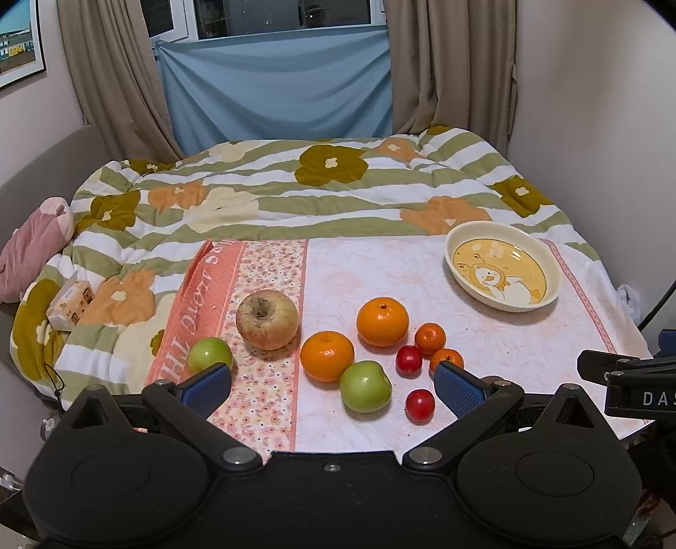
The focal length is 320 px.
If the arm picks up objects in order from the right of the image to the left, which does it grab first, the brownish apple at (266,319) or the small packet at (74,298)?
the brownish apple
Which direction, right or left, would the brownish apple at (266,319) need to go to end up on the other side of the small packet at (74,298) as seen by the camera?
left
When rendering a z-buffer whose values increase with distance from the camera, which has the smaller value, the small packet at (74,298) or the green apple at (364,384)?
the green apple
